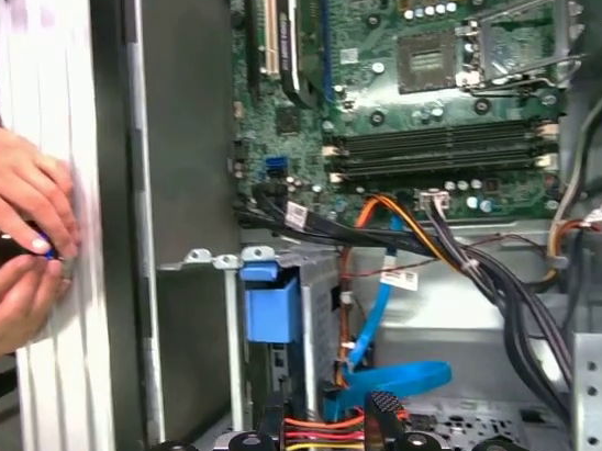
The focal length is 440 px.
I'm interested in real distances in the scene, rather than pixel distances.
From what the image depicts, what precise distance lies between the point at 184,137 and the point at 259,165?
0.099 metres

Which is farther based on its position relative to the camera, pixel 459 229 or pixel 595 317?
pixel 459 229

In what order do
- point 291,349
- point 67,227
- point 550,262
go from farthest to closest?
1. point 67,227
2. point 550,262
3. point 291,349

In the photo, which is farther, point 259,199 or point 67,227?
point 67,227

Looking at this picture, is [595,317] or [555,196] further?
[555,196]

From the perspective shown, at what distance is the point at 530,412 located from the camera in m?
0.317

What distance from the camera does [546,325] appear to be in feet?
0.762

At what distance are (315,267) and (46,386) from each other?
0.394 m

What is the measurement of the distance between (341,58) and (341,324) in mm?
206

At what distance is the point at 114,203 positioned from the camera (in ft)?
0.733

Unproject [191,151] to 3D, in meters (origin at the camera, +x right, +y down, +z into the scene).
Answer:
(-0.072, -0.048, 0.289)

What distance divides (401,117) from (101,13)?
0.211 m

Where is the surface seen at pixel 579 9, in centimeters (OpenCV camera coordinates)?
(17.3, -13.5, 27.5)

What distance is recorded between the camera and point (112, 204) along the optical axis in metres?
0.223

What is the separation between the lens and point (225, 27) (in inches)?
14.51

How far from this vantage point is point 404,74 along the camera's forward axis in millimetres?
333

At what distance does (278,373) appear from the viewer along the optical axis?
0.219 meters

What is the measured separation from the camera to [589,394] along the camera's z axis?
0.169 m

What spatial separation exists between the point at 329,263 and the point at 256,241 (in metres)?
0.124

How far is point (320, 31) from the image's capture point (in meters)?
0.329

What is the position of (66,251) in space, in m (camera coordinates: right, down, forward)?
(-0.236, 0.027, 0.433)

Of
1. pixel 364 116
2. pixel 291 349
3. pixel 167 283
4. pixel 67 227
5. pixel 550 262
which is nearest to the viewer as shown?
pixel 291 349

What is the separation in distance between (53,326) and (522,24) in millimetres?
516
